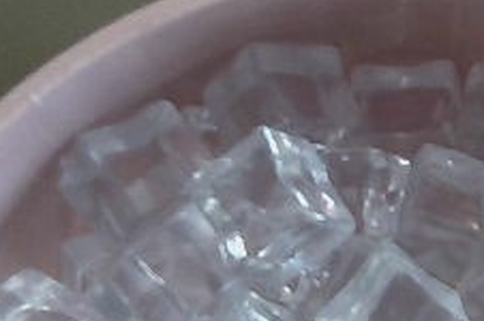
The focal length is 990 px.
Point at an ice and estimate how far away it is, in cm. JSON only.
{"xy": [123, 170], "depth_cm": 20.5}
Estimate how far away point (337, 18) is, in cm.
19.2
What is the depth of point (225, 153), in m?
0.210
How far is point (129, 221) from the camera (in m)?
0.204
